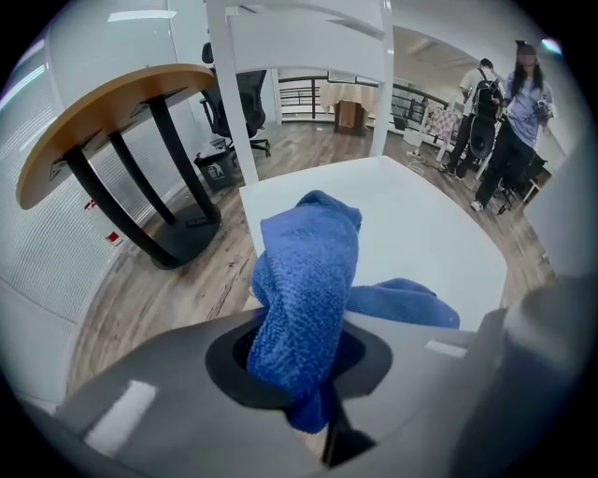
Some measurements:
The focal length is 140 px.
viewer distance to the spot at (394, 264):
14 cm
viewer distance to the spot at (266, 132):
218 cm
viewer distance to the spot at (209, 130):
129 cm
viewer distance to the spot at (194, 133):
114 cm
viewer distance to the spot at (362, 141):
166 cm
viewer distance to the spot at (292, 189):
24 cm
